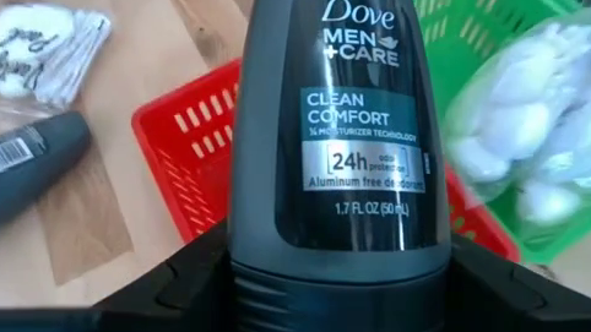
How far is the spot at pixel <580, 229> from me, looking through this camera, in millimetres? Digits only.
163
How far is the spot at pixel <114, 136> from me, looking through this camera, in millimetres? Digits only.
259
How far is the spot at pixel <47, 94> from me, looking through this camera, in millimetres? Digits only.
263
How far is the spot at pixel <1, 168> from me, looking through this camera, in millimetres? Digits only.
217
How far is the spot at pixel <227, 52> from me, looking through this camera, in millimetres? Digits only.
285
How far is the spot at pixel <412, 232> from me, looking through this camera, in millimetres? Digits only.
73
